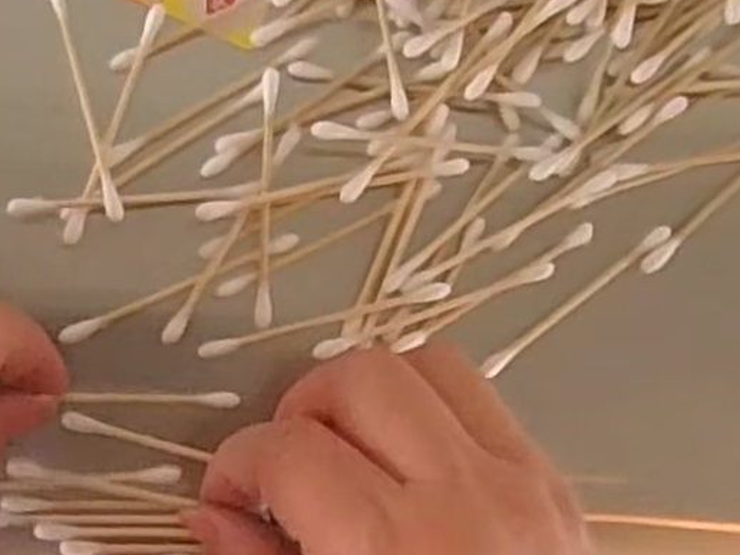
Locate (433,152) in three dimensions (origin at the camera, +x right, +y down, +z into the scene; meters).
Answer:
(0.015, -0.036, 0.305)

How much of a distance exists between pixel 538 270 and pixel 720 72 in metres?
0.083

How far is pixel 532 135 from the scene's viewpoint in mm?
318

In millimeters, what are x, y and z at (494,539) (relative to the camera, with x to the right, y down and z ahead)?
(25, 58, 238)

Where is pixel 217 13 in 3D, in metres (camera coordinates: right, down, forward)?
(-0.046, -0.076, 0.298)

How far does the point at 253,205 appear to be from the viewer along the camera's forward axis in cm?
28.9

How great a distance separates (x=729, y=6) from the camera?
1.077ft

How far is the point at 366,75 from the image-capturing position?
304 mm

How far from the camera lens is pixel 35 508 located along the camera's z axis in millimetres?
270

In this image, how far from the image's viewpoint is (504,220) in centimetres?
31.4

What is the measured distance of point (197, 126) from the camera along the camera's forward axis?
0.957 feet

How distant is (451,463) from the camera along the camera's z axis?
0.801 ft

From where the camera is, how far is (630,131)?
0.322 m
